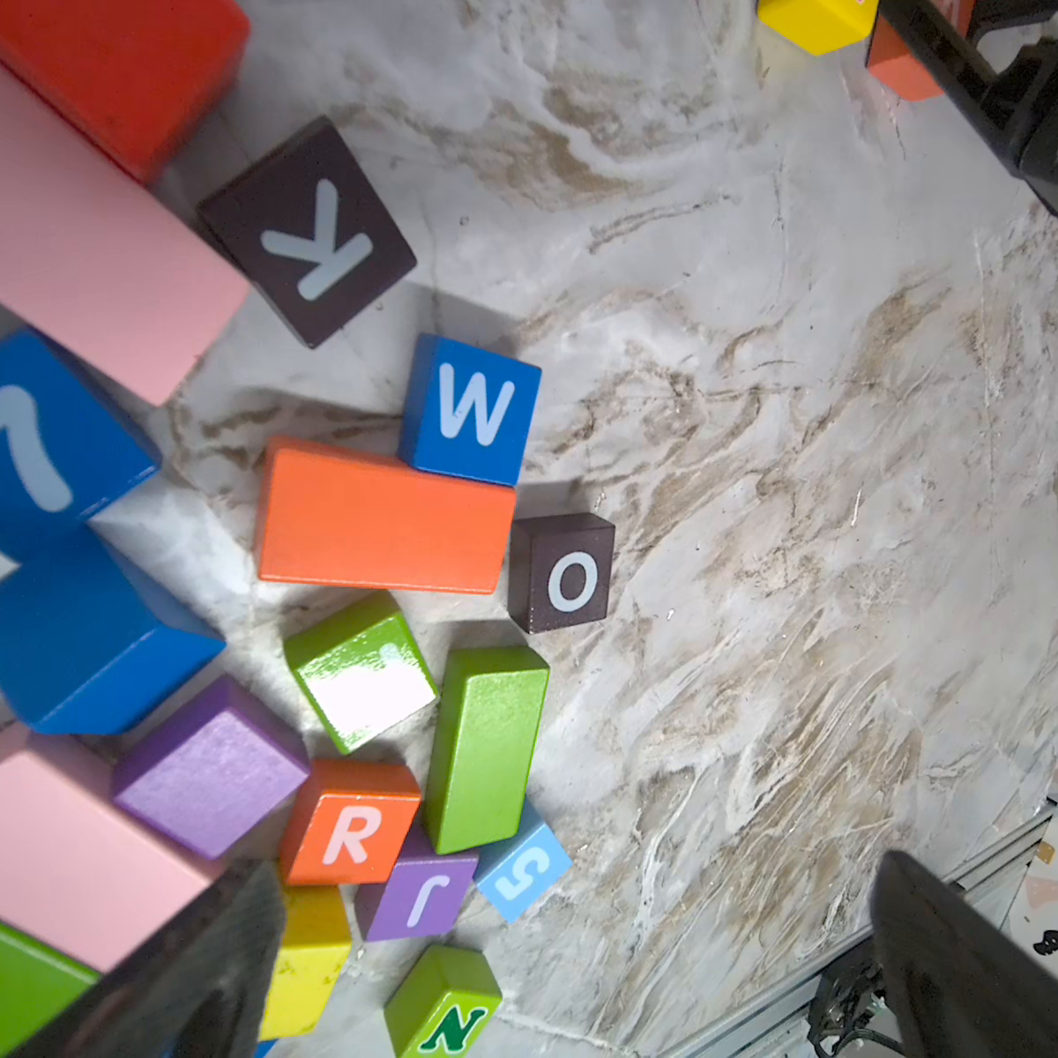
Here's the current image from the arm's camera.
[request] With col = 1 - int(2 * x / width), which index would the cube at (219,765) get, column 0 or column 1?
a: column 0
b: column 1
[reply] b: column 1
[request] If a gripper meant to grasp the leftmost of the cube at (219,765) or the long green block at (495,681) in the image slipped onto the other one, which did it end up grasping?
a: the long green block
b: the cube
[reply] a: the long green block
